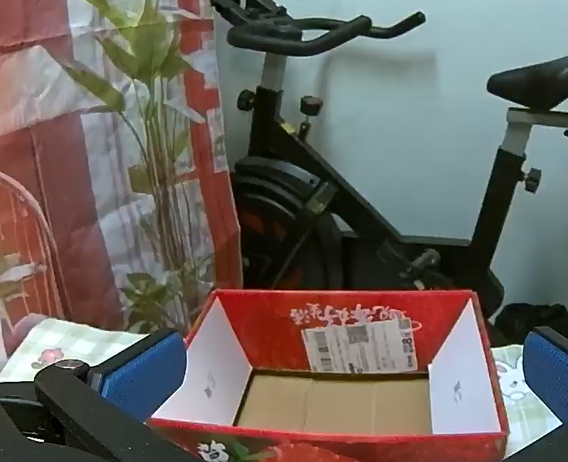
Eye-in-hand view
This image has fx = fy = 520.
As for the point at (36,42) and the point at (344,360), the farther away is the point at (36,42).
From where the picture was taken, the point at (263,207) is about 52.3 inches away.
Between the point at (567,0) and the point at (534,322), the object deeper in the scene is the point at (534,322).
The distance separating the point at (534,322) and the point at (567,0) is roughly 34.6 inches.
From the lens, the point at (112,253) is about 37.6 inches away.
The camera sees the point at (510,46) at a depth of 46.1 inches.
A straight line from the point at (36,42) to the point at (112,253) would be 16.2 inches long.
